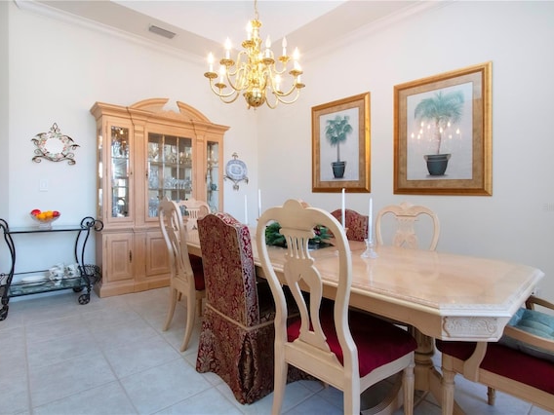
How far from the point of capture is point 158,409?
156 centimetres

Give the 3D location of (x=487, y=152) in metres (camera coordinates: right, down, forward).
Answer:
(1.78, -0.47, 2.68)

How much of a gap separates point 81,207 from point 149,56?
204 cm

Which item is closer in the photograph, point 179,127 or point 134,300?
point 134,300

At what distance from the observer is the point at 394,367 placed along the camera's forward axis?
52.8 inches

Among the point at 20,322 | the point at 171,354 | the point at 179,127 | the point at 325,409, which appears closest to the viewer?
the point at 325,409

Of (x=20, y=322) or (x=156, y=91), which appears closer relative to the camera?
(x=20, y=322)

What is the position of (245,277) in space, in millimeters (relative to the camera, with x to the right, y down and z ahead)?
(-166, 361, 1590)

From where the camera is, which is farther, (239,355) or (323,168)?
(323,168)

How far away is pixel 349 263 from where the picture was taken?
3.55 ft

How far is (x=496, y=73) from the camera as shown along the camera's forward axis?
2.64 meters

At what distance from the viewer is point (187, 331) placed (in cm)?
216

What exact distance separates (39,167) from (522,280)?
13.1 ft

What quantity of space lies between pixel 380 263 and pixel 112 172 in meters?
2.94

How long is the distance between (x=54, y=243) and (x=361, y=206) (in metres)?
3.41

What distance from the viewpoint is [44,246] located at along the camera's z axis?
3.17 meters

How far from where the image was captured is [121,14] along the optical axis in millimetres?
3177

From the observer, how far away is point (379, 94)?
3390mm

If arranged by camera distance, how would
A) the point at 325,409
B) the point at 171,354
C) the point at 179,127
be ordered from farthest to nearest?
the point at 179,127 → the point at 171,354 → the point at 325,409

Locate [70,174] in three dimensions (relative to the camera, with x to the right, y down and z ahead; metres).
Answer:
(-2.27, -0.36, 3.30)

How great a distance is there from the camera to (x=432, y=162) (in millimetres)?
2993

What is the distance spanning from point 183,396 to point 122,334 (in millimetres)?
988

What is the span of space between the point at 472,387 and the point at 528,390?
83 cm
